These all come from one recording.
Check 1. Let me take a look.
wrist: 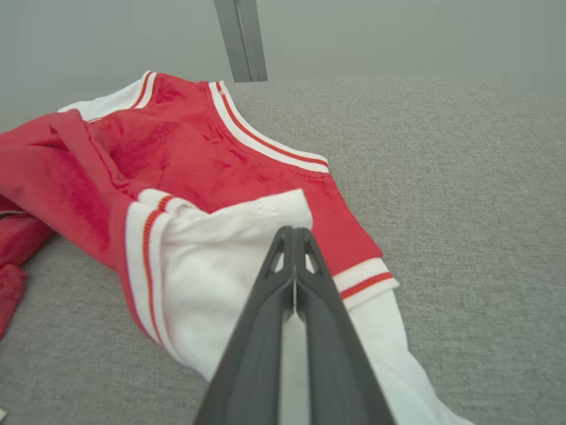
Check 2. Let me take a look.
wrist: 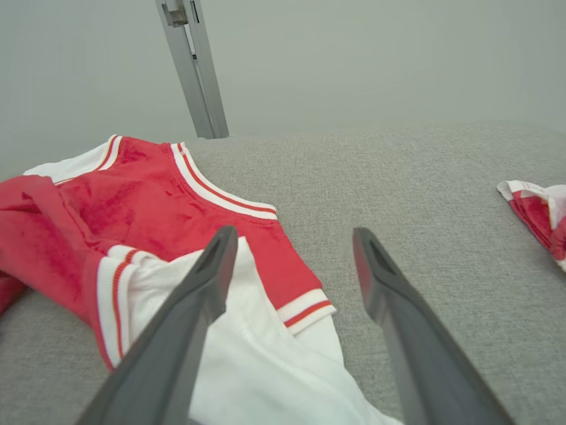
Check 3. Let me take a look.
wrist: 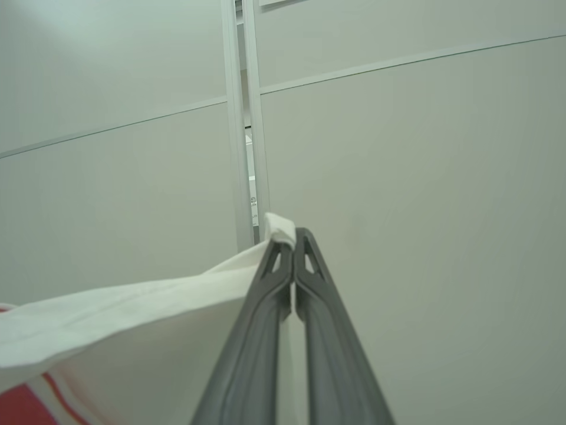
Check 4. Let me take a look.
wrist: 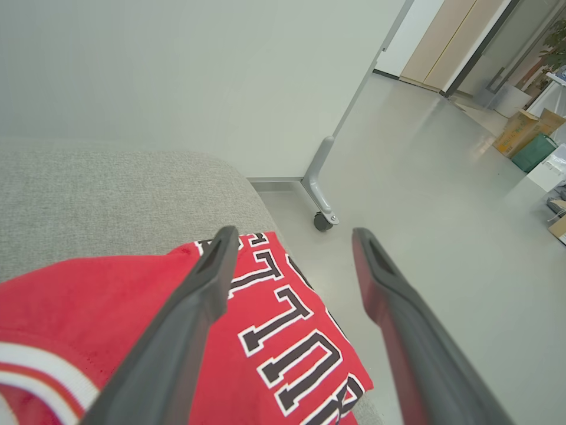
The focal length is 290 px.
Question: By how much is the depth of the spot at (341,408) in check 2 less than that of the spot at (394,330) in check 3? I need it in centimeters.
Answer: 38.2

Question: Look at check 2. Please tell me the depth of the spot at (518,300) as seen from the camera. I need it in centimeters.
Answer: 16.3

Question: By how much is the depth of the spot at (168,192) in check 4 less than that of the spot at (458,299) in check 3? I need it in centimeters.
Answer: 17.0

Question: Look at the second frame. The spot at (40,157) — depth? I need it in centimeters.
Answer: 71.0

